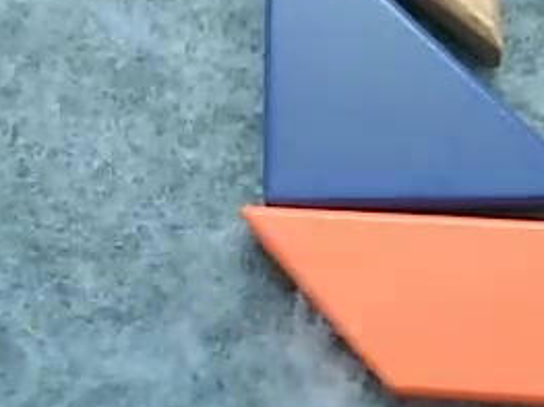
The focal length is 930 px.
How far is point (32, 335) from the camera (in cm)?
13.8
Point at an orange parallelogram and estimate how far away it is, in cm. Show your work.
Location: (497, 312)
Opposite edges: (490, 402), (504, 219)
Size in pixels = √((504 - 490)² + (402 - 219)²) = 184 px
True size ≈ 2.5 cm
Distance from the camera = focal length × true size / size in pixels = 930 × 2.5 / 184 = 12.6 cm
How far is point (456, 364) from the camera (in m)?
0.12
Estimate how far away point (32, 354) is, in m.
0.14
